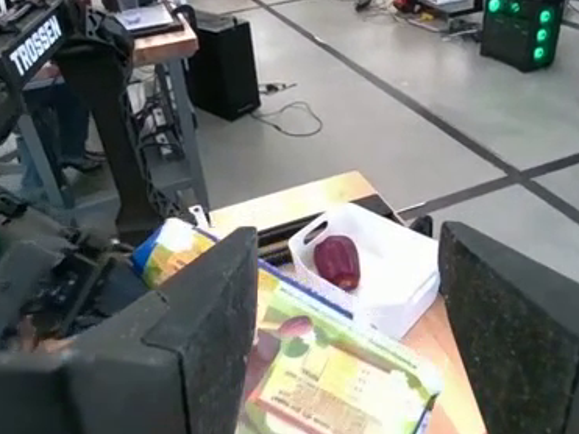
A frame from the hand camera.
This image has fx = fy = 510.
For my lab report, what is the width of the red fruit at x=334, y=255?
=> 60 millimetres
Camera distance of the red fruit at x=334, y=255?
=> 730 millimetres
